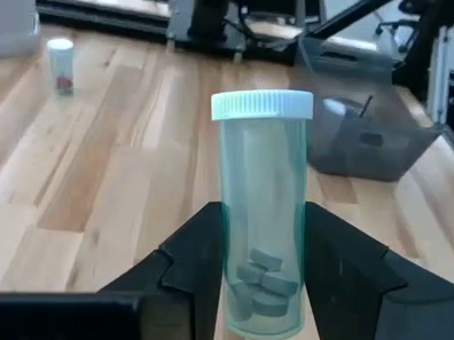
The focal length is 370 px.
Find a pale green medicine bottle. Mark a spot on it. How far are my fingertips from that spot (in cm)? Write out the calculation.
Where the fingertips would meet: at (266, 221), depth ≈ 11.0 cm
Pale green medicine bottle: at (261, 199), depth ≈ 9.3 cm
Ahead = object depth - fingertip depth = 9.3 - 11.0 = -1.7 cm
Right of the fingertips ≈ -0.3 cm
Down from the fingertips ≈ -0.8 cm
Straight-line distance = √(ahead² + right² + down²) = √((-1.7)² + (-0.3)² + (-0.8)²) = 1.9 cm
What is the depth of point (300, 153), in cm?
9.7
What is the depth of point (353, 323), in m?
0.067
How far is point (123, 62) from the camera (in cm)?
53.8
